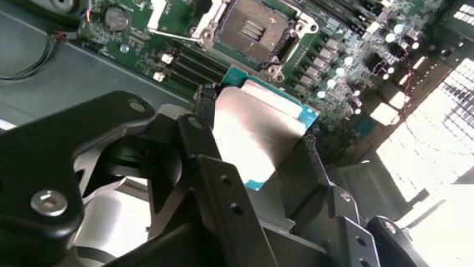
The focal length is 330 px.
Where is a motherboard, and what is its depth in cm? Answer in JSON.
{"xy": [320, 25], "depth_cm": 29.9}
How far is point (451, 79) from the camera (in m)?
0.28
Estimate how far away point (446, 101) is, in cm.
27.8
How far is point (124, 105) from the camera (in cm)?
10.3
